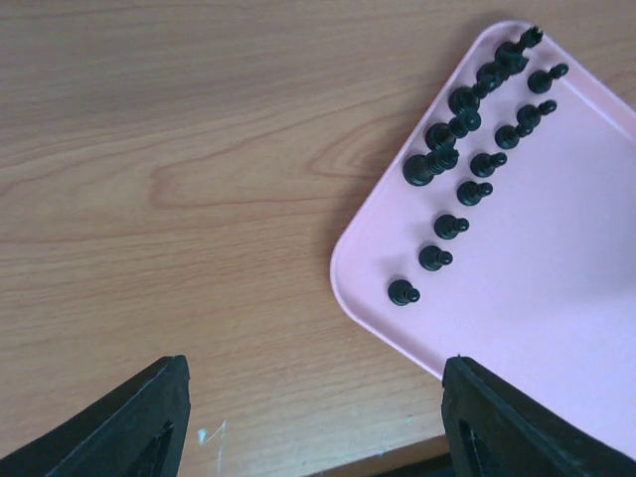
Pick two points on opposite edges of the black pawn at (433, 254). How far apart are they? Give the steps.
Physical span ≈ 1.5 cm
Edges: (428, 245), (440, 267)
Span in pixels = sqrt((440 - 428)^2 + (267 - 245)^2) = 25 px
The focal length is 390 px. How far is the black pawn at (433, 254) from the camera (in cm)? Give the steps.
Depth = focal length * physical span / span in pixels = 390 * 1.5 / 25 = 23.4 cm
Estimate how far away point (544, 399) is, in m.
0.25
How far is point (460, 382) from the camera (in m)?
0.08
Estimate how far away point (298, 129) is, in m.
0.23
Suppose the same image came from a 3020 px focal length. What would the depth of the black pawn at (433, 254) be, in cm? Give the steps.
Depth = focal length * physical span / span in pixels = 3020 * 1.5 / 25 = 181.2 cm
